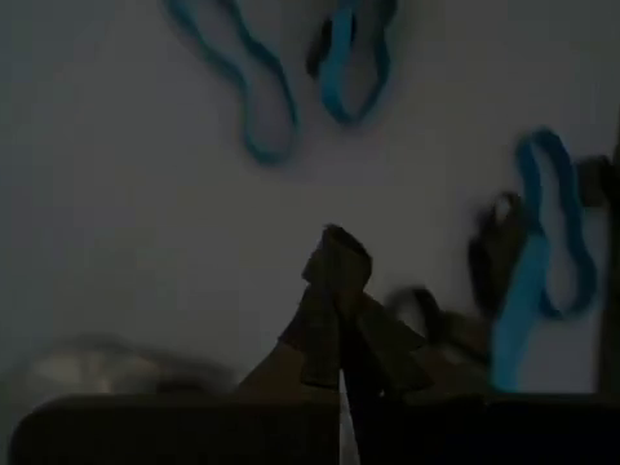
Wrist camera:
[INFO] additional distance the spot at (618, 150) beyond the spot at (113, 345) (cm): 15
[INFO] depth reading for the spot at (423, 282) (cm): 30
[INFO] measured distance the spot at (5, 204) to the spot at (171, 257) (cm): 10
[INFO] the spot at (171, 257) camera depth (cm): 26
